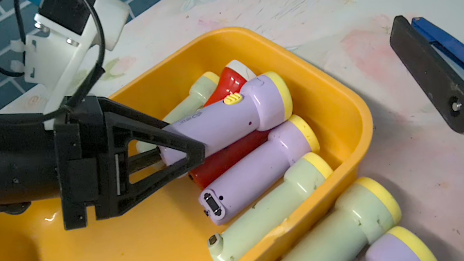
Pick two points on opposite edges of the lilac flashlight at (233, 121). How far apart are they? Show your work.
True size ≈ 3.8 cm
Endpoints: (221, 100), (242, 137)
Apparent size = √((242 - 221)² + (137 - 100)²) = 43 px
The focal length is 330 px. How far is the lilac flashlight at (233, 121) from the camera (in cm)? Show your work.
Distance from the camera = focal length · true size / apparent size = 330 · 3.8 / 43 = 29.2 cm
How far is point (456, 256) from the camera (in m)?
0.26
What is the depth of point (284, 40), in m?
0.48
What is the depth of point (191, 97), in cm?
37.3
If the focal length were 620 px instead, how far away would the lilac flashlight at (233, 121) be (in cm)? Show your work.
Distance from the camera = focal length · true size / apparent size = 620 · 3.8 / 43 = 54.8 cm
